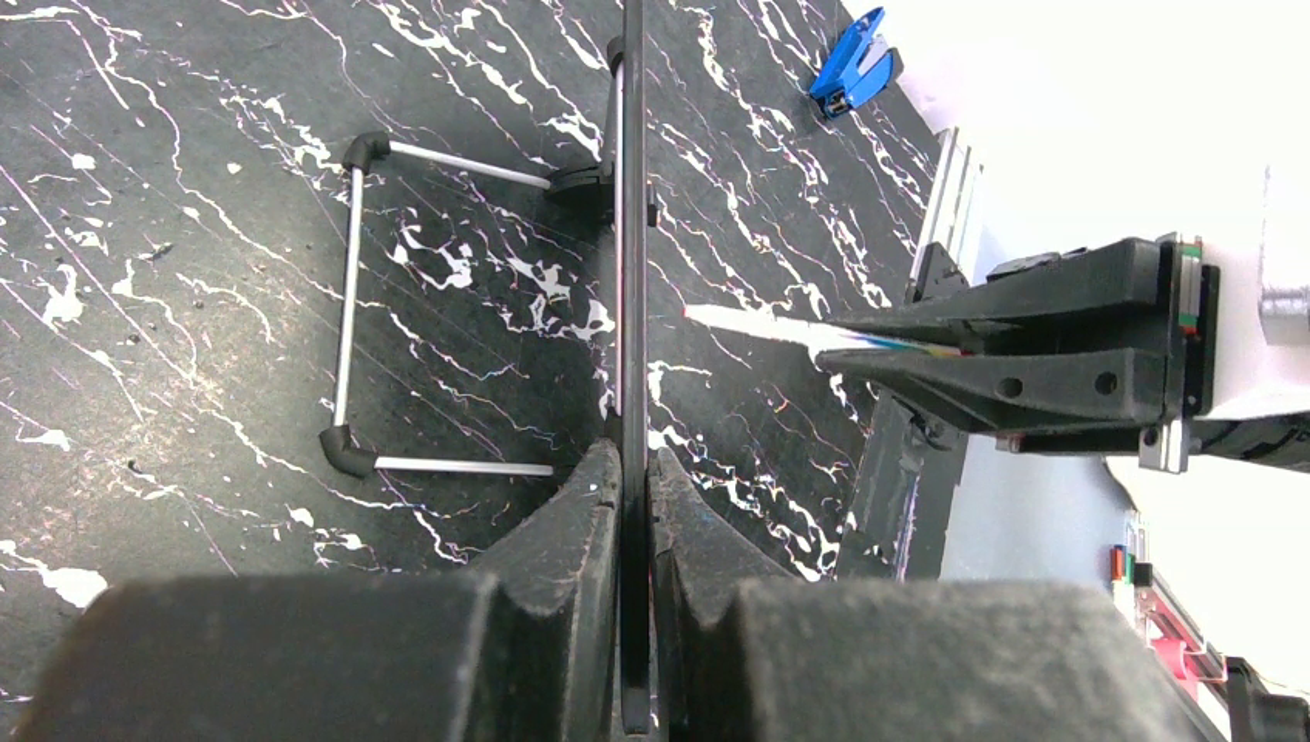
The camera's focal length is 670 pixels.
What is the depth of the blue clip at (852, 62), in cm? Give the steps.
True size ~ 5.8 cm
Edge pixels: (837, 42), (876, 91)
Size in the image = sqrt((876 - 837)**2 + (91 - 42)**2) = 63 px
Depth = focal length * true size / size in the image = 670 * 5.8 / 63 = 61.7 cm
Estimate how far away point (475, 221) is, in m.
0.339
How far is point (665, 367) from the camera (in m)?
0.400
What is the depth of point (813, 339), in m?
0.285
